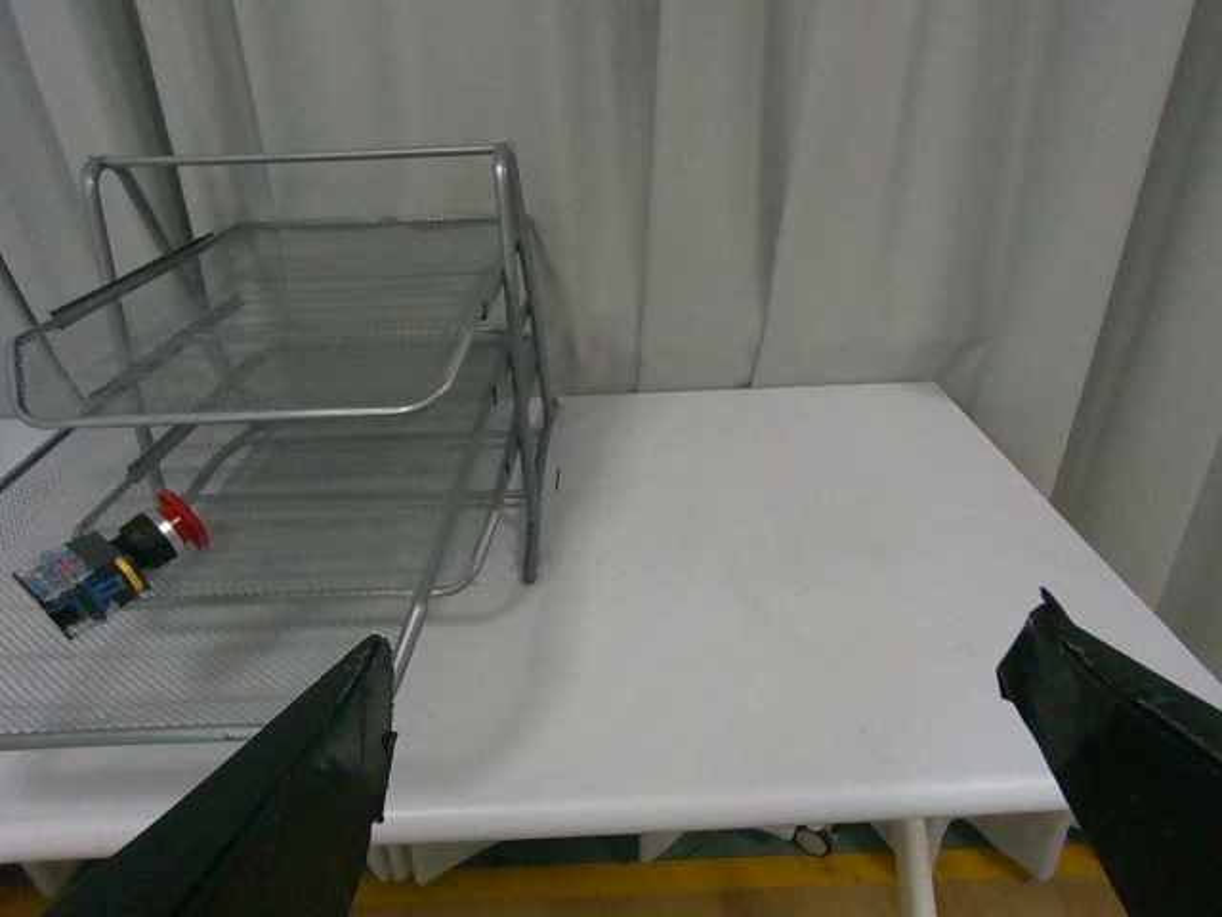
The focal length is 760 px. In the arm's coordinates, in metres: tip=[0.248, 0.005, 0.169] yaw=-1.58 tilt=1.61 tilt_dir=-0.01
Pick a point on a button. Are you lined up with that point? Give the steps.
Button: pixel (104, 562)
Spot straight below the gripper: below the image
Gap right in the image ≈ -0.267 m
Gap up in the image ≈ 0.233 m
Image right, in the arm's axes = (cos(yaw), sin(yaw)) = (cos(-1.58), sin(-1.58)) = (-0.009, -1.000)
Image up, in the arm's axes = (-sin(yaw), cos(yaw)) = (1.000, -0.009)
Move = gap right × image right + gap up × image up = -0.267 × (-0.009, -1.000) + 0.233 × (1.000, -0.009) = (0.235, 0.265) m
Goal = tip + move = (0.248, 0.005) + (0.235, 0.265) = (0.483, 0.270) m
Distance to move = √(0.235² + 0.265²) = 0.354 m
Lined up (within 0.02 m)? 0.354 ≥ 0.02, so no
